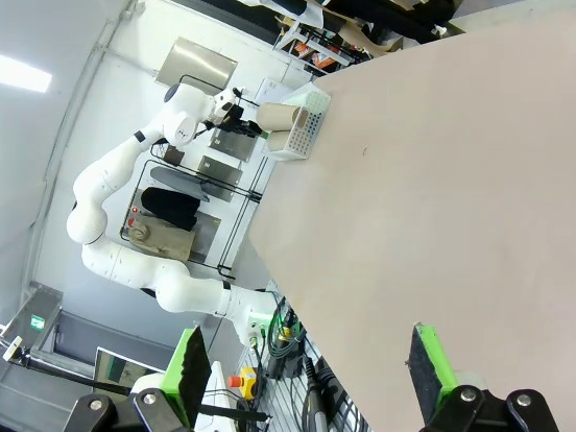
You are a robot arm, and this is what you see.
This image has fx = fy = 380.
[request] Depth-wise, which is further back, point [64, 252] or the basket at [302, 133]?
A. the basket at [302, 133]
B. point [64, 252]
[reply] B.
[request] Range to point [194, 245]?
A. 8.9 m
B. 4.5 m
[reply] B.
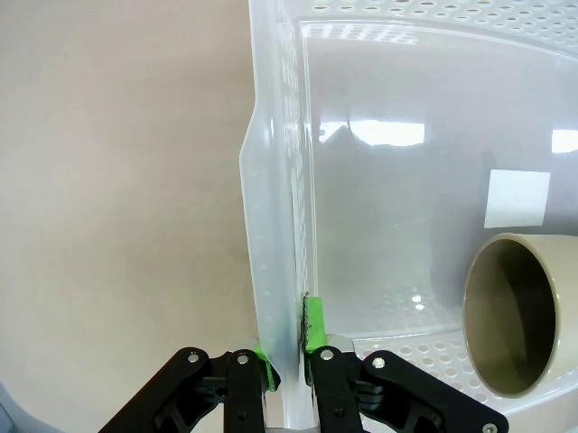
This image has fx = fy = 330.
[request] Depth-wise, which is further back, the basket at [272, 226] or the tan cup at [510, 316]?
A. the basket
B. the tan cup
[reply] B.
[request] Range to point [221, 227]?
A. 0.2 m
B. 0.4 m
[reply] A.
